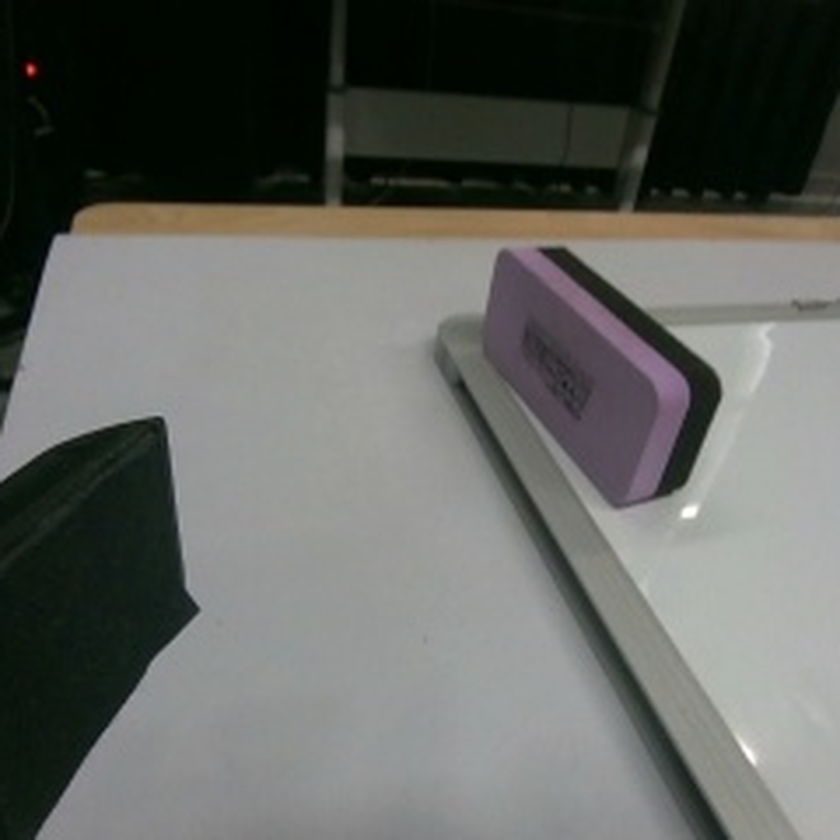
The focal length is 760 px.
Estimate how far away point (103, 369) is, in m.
0.301
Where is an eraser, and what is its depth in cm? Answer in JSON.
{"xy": [614, 383], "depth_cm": 24.8}
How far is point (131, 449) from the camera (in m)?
0.080
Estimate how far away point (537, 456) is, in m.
0.275
